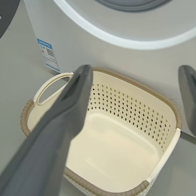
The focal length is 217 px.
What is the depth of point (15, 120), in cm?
59.4
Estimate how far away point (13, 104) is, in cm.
63.9
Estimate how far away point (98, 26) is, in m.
0.502
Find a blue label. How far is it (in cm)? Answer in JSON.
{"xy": [47, 54], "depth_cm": 66.0}
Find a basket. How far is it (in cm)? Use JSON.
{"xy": [109, 141], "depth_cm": 54.9}
